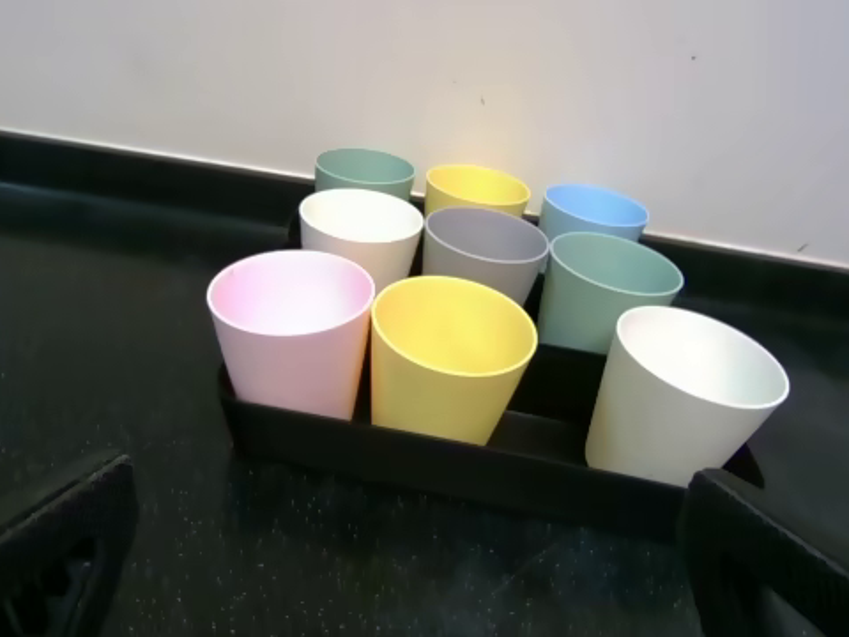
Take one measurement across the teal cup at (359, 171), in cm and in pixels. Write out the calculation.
True size: about 7.2 cm
Edge pixels: (317, 167), (412, 177)
Size in the image = sqrt((412 - 317)^2 + (177 - 167)^2) = 96 px
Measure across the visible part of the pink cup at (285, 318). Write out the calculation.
True size: about 8.0 cm
Edge pixels: (270, 403), (299, 250)
Size in the image = sqrt((299 - 270)^2 + (403 - 250)^2) = 156 px
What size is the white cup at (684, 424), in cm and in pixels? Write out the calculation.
True size: about 8.4 cm
Edge pixels: (670, 484), (711, 319)
Size in the image = sqrt((711 - 670)^2 + (484 - 319)^2) = 170 px
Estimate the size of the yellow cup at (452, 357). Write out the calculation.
True size: about 6.6 cm
Edge pixels: (373, 343), (522, 371)
Size in the image = sqrt((522 - 373)^2 + (371 - 343)^2) = 152 px
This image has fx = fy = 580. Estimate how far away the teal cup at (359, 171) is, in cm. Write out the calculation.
Depth = focal length * true size / size in the image = 580 * 7.2 / 96 = 43.5 cm
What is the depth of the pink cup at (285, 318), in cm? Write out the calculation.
Depth = focal length * true size / size in the image = 580 * 8.0 / 156 = 29.7 cm
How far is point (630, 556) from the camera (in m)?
0.266
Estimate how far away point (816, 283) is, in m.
0.477
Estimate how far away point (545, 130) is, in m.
0.463
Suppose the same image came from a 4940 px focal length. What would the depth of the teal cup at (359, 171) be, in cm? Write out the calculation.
Depth = focal length * true size / size in the image = 4940 * 7.2 / 96 = 370.5 cm
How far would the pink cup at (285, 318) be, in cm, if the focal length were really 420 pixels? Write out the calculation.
Depth = focal length * true size / size in the image = 420 * 8.0 / 156 = 21.5 cm
